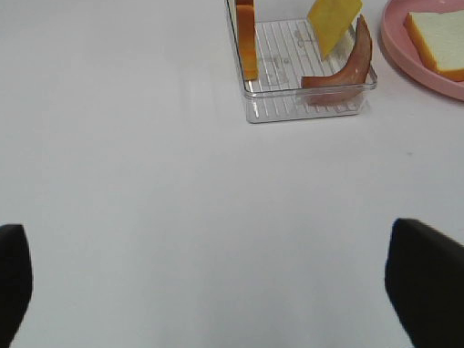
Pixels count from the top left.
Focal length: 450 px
Tell me the distance from the camera to the tray @ (275, 97). Measure in centimeters.
=> 44
Sideways, where's the tray @ (275, 97) compared to the fingertips? Measure in centimeters. Use signs: + is right.
=> 7
